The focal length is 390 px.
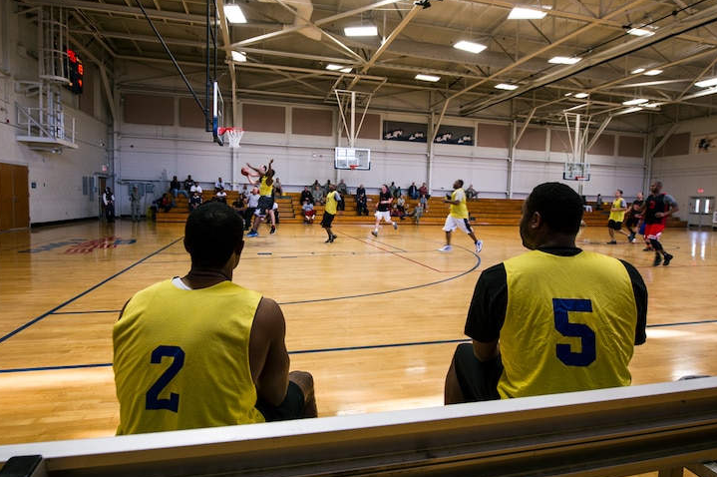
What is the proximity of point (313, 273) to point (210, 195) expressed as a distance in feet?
53.0

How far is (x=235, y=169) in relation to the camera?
21259mm

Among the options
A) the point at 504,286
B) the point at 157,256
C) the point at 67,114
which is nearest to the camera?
the point at 504,286

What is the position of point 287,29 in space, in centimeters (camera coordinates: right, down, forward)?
(-229, -673, 1243)

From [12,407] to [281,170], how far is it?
20372 millimetres

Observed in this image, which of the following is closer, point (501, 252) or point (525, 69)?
point (501, 252)

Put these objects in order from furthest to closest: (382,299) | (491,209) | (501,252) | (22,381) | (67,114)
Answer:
(491,209) → (67,114) → (501,252) → (382,299) → (22,381)

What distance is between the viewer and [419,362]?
129 inches

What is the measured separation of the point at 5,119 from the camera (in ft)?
38.8

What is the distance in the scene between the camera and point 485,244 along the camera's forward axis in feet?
39.2

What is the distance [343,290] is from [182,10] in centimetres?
1455

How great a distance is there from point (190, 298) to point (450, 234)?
936 centimetres

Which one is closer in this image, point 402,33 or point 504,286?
point 504,286

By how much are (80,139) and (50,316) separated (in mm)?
15816

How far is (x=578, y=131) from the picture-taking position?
77.9 feet

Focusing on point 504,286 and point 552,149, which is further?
point 552,149

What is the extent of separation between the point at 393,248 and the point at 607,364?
29.0 ft

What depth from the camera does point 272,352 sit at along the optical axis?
1.43 m

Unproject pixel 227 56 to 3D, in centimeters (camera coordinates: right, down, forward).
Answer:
(-507, -706, 1494)

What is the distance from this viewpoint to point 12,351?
326 centimetres

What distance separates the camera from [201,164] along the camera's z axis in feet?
69.0

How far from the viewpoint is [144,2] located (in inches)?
542

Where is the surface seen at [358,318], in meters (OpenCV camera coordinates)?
(0.00, 0.88, 4.37)
